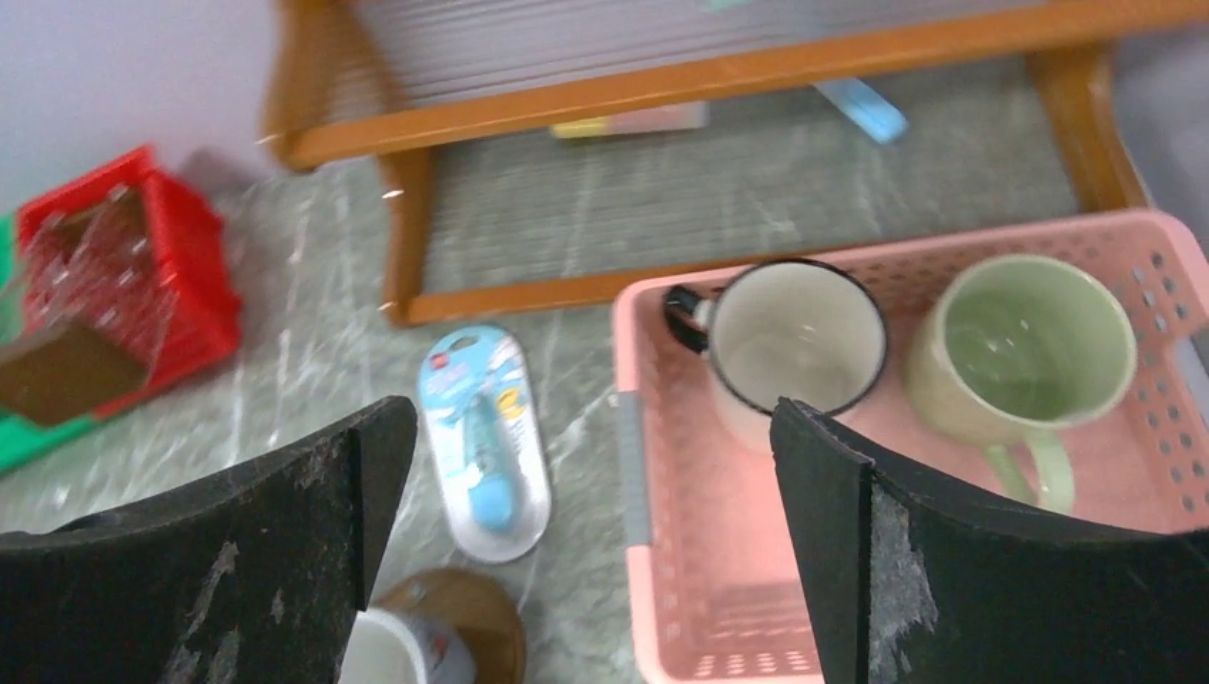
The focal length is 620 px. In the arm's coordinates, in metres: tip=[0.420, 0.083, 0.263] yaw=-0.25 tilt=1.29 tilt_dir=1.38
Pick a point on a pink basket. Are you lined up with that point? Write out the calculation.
Pink basket: at (716, 587)
Spot straight below the gripper: (686, 535)
Gap right in the image: about 0.016 m
Gap up in the image: about -0.030 m
Image right, in the arm's axes = (cos(yaw), sin(yaw)) = (cos(-0.25), sin(-0.25)) = (0.969, -0.247)
Image up, in the arm's axes = (-sin(yaw), cos(yaw)) = (0.247, 0.969)
Move = gap right * image right + gap up * image up = 0.016 * (0.969, -0.247) + (-0.030) * (0.247, 0.969) = (0.008, -0.033) m
Goal = tip + move = (0.420, 0.083) + (0.008, -0.033) = (0.428, 0.050) m
Distance to move = sqrt(0.008^2 + (-0.033)^2) = 0.034 m
Lined up (within 0.02 m)? 0.034 >= 0.02, so no
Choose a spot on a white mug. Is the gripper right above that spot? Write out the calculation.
White mug: at (791, 338)
Spot straight below the gripper: (686, 535)
Gap right in the image: about 0.068 m
Gap up in the image: about 0.098 m
Image right, in the arm's axes = (cos(yaw), sin(yaw)) = (cos(-0.25), sin(-0.25)) = (0.969, -0.247)
Image up, in the arm's axes = (-sin(yaw), cos(yaw)) = (0.247, 0.969)
Move = gap right * image right + gap up * image up = 0.068 * (0.969, -0.247) + 0.098 * (0.247, 0.969) = (0.090, 0.078) m
Goal = tip + move = (0.420, 0.083) + (0.090, 0.078) = (0.510, 0.161) m
Distance to move = sqrt(0.090^2 + 0.078^2) = 0.119 m
Lined up (within 0.02 m)? 0.119 >= 0.02, so no
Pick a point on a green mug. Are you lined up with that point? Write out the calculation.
Green mug: at (1021, 356)
Spot straight below the gripper: (686, 535)
Gap right in the image: about 0.205 m
Gap up in the image: about 0.097 m
Image right, in the arm's axes = (cos(yaw), sin(yaw)) = (cos(-0.25), sin(-0.25)) = (0.969, -0.247)
Image up, in the arm's axes = (-sin(yaw), cos(yaw)) = (0.247, 0.969)
Move = gap right * image right + gap up * image up = 0.205 * (0.969, -0.247) + 0.097 * (0.247, 0.969) = (0.223, 0.043) m
Goal = tip + move = (0.420, 0.083) + (0.223, 0.043) = (0.643, 0.126) m
Distance to move = sqrt(0.223^2 + 0.043^2) = 0.227 m
Lined up (within 0.02 m)? 0.227 >= 0.02, so no
